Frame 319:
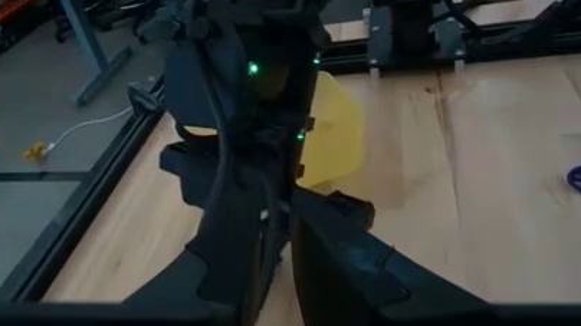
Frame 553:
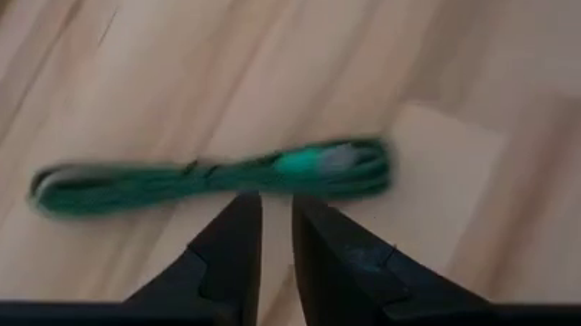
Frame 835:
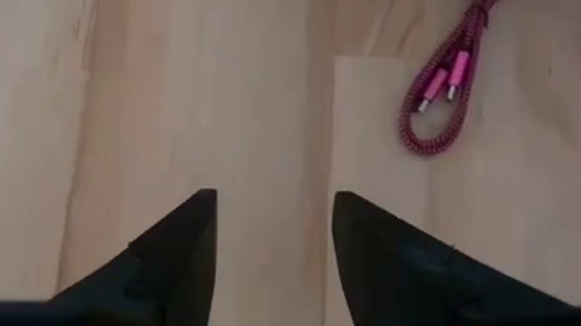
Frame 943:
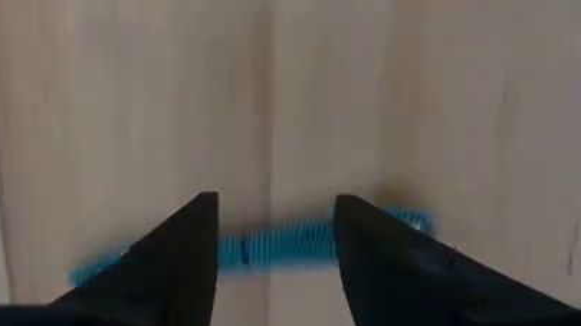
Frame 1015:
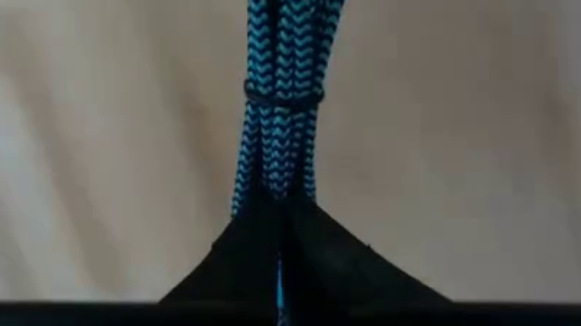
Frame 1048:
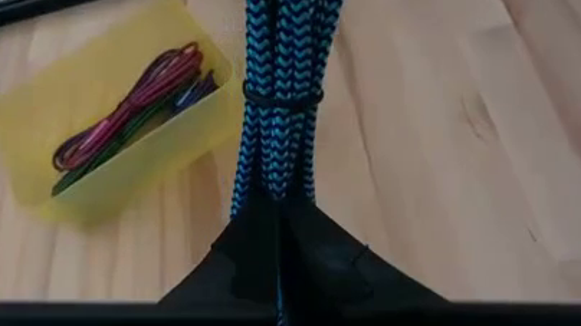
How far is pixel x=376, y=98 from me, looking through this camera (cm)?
Around 37.6 cm.
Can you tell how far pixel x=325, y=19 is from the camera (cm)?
Around 8.5 cm.
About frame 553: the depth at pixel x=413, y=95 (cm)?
Around 19.8 cm.
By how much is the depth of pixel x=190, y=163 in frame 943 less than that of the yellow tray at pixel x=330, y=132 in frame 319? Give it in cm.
28.0 cm.
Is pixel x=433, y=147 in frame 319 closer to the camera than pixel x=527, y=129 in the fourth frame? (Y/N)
N.
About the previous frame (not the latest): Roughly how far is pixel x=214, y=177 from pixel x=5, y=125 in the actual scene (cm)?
Around 11.5 cm.
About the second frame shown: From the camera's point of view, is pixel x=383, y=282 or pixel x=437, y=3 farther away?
Pixel x=437, y=3.
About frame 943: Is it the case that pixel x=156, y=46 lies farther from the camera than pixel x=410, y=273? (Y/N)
Y.
